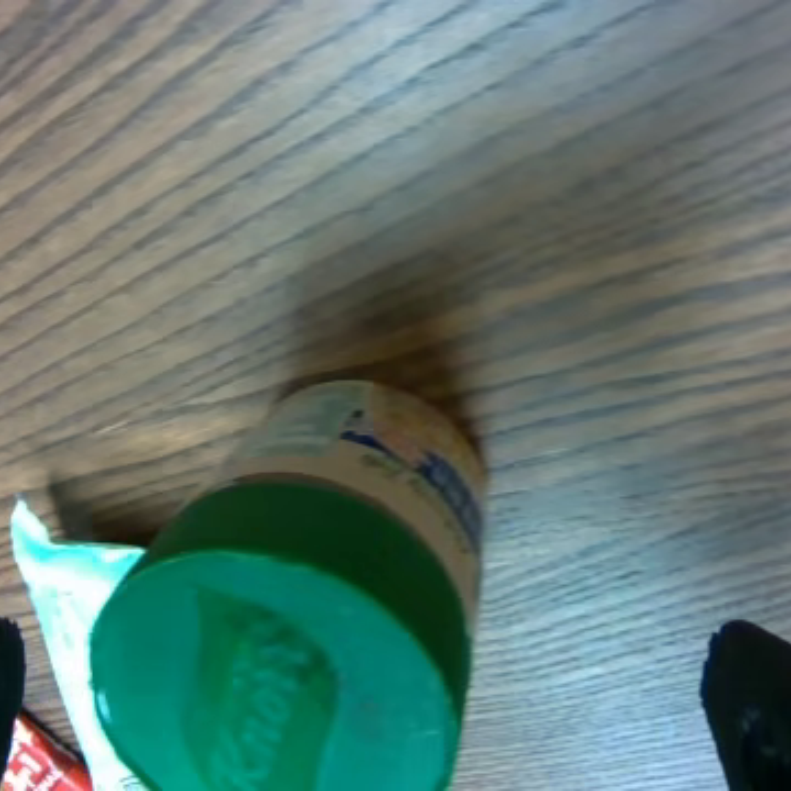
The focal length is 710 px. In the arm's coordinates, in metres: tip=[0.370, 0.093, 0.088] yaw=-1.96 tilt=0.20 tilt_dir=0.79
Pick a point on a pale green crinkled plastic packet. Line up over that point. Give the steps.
Pale green crinkled plastic packet: at (73, 572)
Spot straight below the gripper: (389, 568)
Error right in the picture ≈ -0.093 m
Error up in the picture ≈ -0.046 m
Picture right, in the arm's axes = (cos(yaw), sin(yaw)) = (cos(-1.96), sin(-1.96)) = (-0.379, -0.925)
Picture up, in the arm's axes = (-sin(yaw), cos(yaw)) = (0.925, -0.379)
Move = error right × picture right + error up × picture up = -0.093 × (-0.379, -0.925) + (-0.046) × (0.925, -0.379) = (-0.007, 0.103) m
New position = tip + move = (0.370, 0.093) + (-0.007, 0.103) = (0.363, 0.196) m
Distance to move = √((-0.007)² + 0.103²) = 0.103 m
Lined up already (within 0.02 m)? 0.103 ≥ 0.02, so no
